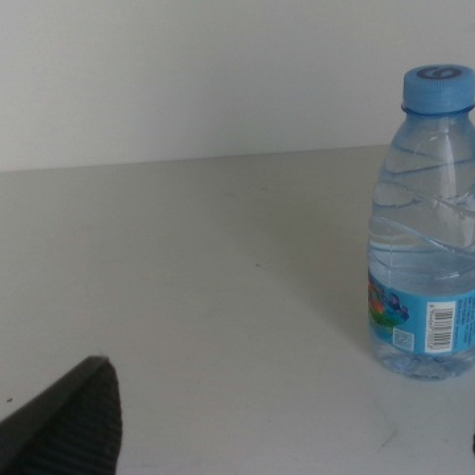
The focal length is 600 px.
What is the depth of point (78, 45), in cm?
57.5
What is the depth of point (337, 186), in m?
0.563
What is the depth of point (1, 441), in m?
0.082
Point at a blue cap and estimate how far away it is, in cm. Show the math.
Location: (437, 83)
Endpoints: (404, 89), (474, 89)
Size in the image = 474 − 404 = 70 px
True size ≈ 3.0 cm
Depth = focal length × true size / size in the image = 600 × 3.0 / 70 = 25.7 cm
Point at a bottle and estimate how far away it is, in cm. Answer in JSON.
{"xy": [432, 223], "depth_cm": 29.4}
